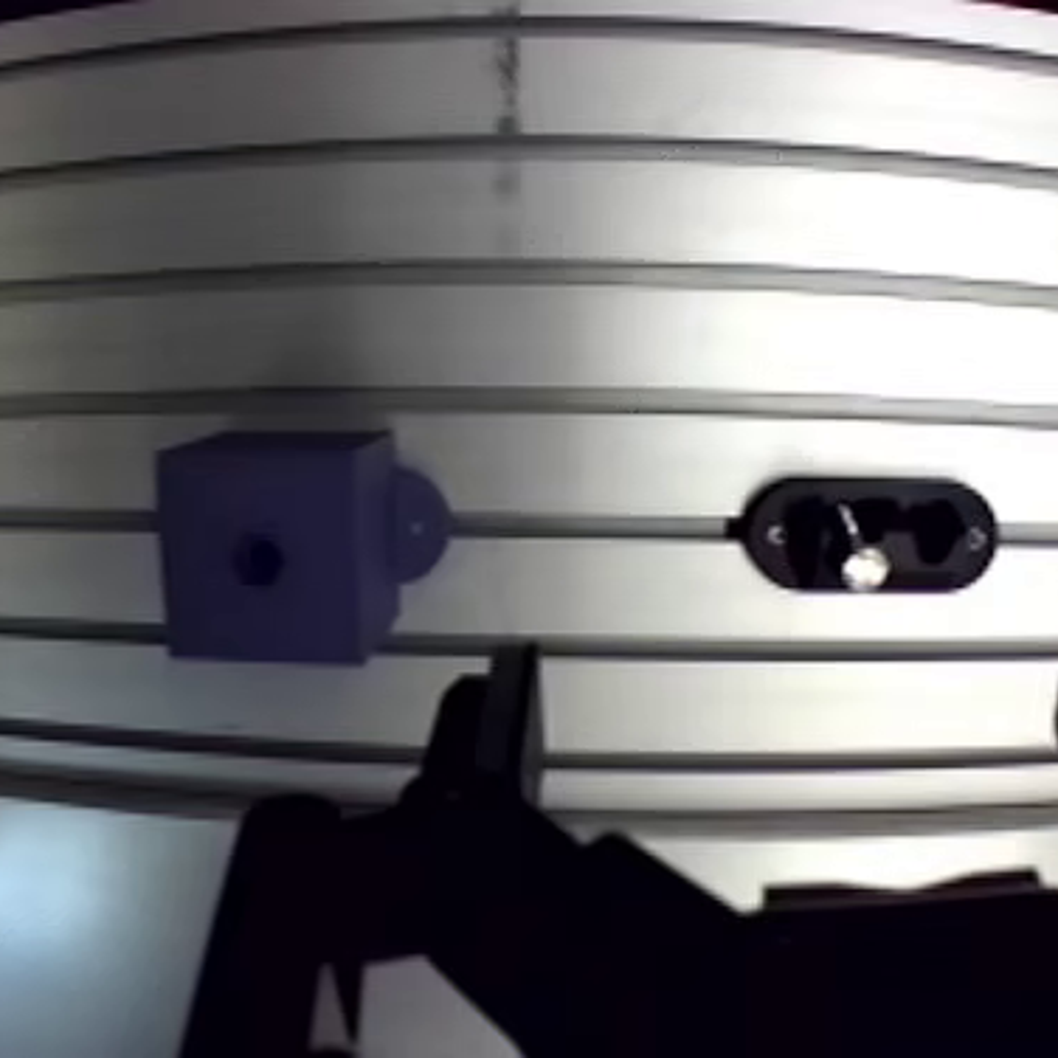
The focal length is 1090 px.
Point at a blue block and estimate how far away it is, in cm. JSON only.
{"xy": [296, 524], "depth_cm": 35.6}
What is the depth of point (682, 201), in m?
0.403
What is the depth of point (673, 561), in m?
0.432
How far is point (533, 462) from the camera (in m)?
0.423
